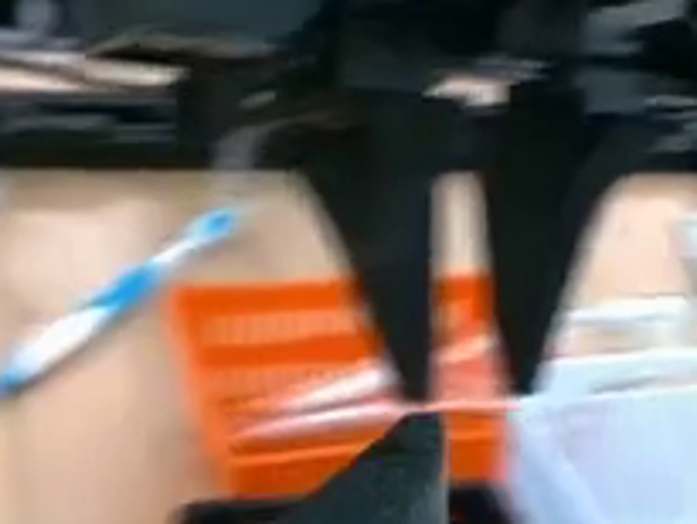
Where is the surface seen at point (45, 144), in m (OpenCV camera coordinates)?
(-0.170, -0.067, 0.649)

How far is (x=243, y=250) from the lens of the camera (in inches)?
23.95

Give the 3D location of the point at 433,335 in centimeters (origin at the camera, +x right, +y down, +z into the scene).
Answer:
(2.1, 1.7, 25.7)

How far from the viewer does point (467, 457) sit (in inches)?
15.26

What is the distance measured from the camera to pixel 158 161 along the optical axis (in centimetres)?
67.4

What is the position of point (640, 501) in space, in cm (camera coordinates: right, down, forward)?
(11.9, 9.8, 43.5)

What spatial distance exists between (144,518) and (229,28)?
0.858 ft

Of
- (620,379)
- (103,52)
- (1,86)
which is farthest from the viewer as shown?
(1,86)

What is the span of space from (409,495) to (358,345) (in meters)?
0.41

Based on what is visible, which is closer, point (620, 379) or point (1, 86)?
point (620, 379)

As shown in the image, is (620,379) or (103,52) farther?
(620,379)

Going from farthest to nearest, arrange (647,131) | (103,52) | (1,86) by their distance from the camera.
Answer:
(1,86), (647,131), (103,52)

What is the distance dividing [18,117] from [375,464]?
1.986 feet

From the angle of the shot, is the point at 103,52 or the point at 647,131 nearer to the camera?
the point at 103,52

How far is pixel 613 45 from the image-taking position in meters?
0.27

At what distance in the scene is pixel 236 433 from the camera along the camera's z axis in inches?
17.60

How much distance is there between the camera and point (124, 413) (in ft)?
1.56

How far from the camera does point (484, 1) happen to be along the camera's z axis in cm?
24.3

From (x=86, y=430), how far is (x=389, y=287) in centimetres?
24.5

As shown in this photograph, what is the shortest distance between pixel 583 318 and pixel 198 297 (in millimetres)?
229

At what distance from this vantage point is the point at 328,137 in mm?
257

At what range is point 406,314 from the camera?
0.835 feet

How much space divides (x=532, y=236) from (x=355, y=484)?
0.20 metres
